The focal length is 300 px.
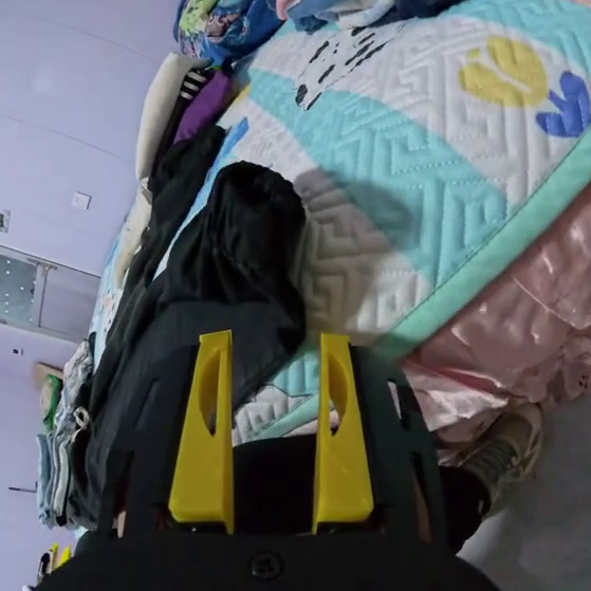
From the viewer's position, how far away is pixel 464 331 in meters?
0.158

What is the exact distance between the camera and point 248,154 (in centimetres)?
35.8

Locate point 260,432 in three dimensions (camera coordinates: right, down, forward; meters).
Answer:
(-0.027, 0.108, 0.219)

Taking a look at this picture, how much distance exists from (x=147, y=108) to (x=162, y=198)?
0.774 feet

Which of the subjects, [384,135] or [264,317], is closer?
[384,135]

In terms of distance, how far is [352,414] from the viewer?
80 millimetres

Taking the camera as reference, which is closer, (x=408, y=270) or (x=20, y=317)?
(x=408, y=270)

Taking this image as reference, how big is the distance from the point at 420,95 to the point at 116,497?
0.225 meters

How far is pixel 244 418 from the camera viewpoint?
0.224 metres

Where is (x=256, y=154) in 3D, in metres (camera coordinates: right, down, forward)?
(-0.045, -0.172, 0.345)

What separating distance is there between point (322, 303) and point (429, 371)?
80mm

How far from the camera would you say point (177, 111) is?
570mm

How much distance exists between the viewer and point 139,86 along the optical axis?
1.193m

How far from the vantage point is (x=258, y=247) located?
0.562 ft

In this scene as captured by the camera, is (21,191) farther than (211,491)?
Yes

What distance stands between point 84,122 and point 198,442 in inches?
71.61

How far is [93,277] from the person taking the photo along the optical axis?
185.2cm

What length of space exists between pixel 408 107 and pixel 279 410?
217 millimetres

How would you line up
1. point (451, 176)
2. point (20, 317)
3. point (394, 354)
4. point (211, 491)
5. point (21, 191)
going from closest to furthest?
point (211, 491)
point (451, 176)
point (394, 354)
point (21, 191)
point (20, 317)

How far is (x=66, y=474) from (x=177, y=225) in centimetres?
93.2

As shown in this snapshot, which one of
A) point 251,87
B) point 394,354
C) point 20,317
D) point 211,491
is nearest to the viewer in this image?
point 211,491

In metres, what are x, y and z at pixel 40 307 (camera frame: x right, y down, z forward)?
(-1.998, 0.020, 1.837)

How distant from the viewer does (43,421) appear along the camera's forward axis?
1.882 metres
